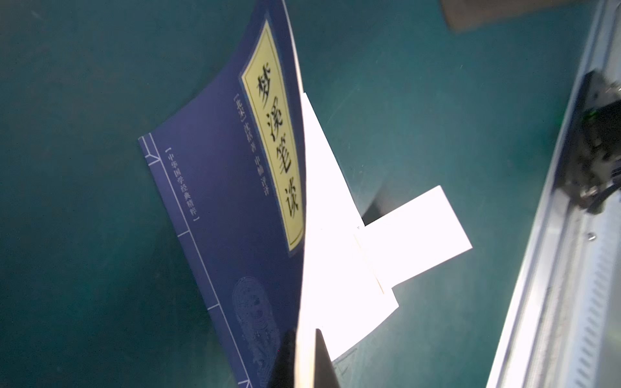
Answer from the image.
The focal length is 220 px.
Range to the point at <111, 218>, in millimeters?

136 mm or so.

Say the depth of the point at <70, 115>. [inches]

I'd say 5.4 in.

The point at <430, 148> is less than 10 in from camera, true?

yes

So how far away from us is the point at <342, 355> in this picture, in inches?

Close to 6.3 in.

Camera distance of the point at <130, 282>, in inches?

I'd estimate 5.3 in.

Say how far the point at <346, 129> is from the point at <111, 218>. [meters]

Looks like 0.180 m.

